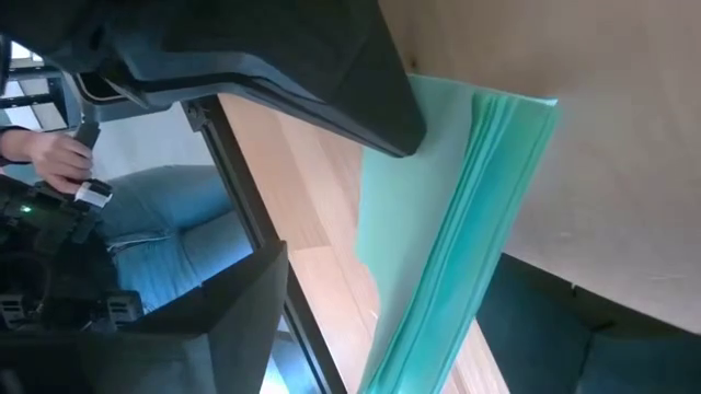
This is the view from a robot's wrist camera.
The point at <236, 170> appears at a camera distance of 21 cm.
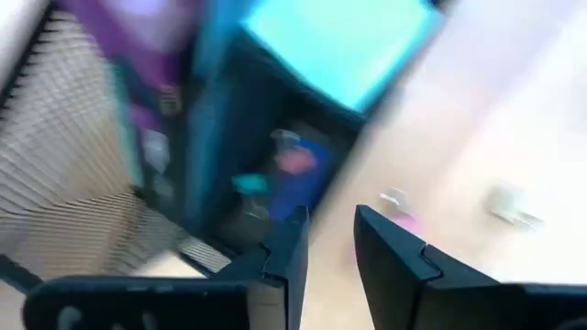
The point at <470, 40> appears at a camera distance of 18 cm.
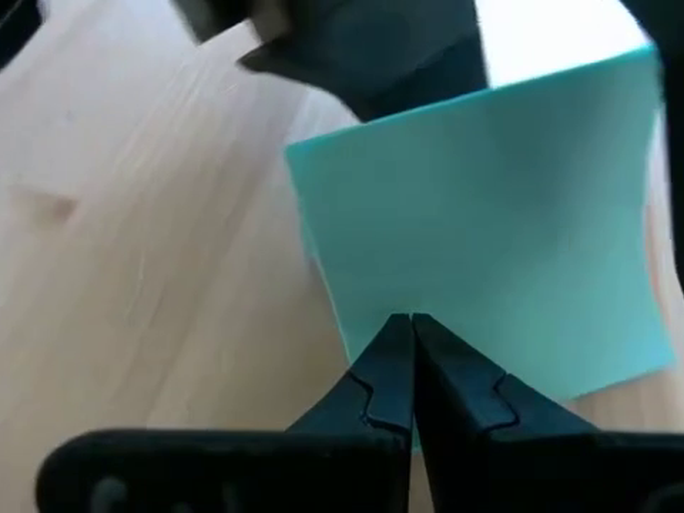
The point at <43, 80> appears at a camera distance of 14 cm.
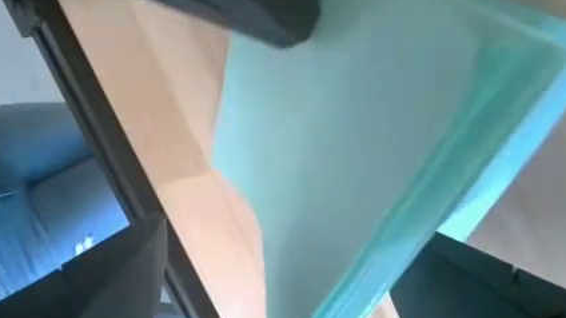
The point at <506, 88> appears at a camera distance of 7 cm.
